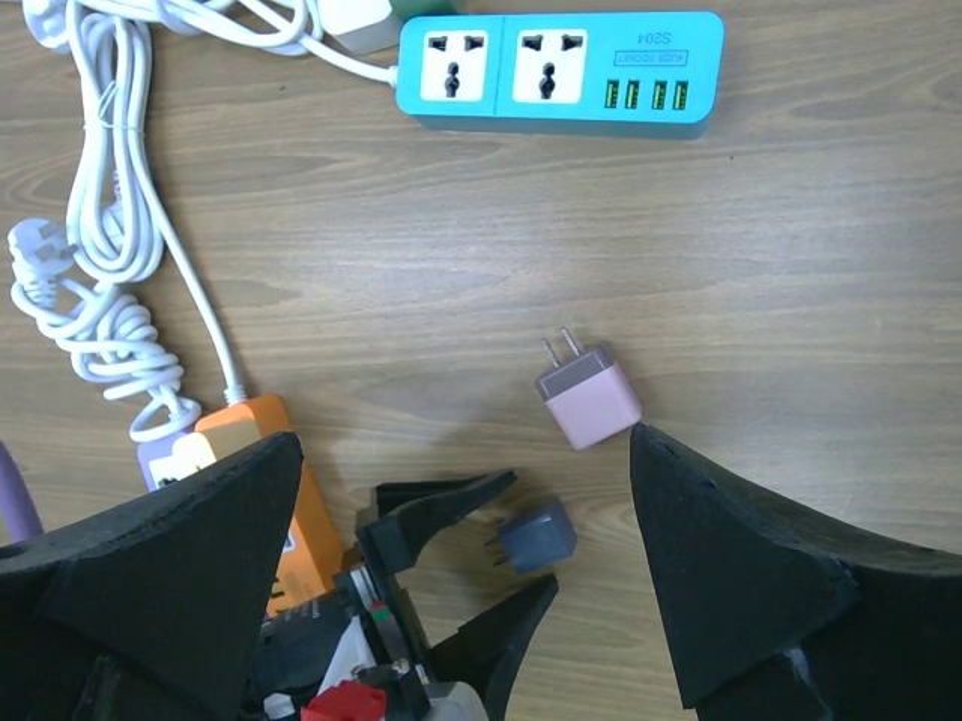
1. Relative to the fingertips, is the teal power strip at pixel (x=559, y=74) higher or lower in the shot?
higher
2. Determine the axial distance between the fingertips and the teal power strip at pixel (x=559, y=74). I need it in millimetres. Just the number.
211
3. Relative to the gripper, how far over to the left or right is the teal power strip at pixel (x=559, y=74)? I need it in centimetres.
right by 4.3
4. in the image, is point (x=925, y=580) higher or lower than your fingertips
lower
